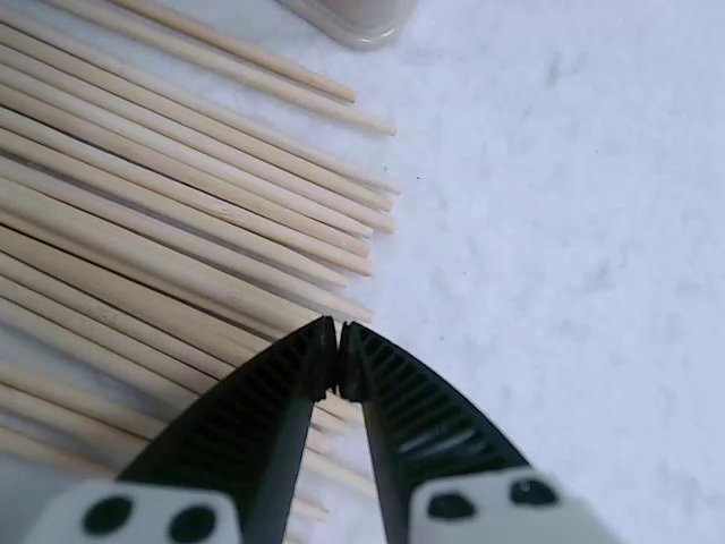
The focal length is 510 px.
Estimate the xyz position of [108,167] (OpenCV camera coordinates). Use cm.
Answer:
(-9.3, -3.7, 18.0)

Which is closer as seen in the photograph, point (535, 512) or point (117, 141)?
point (535, 512)

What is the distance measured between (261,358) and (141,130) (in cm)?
11.3

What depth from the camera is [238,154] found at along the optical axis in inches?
7.55

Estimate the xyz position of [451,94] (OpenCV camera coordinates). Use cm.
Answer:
(3.4, -7.7, 22.3)

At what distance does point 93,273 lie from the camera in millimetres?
172

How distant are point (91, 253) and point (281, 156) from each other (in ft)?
0.243

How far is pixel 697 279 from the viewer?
0.772 feet

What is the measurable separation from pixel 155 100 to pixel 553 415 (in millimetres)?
193

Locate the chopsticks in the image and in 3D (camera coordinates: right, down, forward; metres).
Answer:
[171, 227], at (-0.071, -0.016, 0.182)

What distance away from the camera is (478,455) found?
0.087 meters

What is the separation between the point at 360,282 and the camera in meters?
0.194

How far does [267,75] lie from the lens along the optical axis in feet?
0.654

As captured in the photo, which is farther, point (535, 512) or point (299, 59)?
point (299, 59)

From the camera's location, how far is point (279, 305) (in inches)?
7.17

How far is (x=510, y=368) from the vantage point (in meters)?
0.202

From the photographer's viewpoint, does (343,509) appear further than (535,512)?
Yes

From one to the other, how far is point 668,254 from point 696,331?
0.036 meters
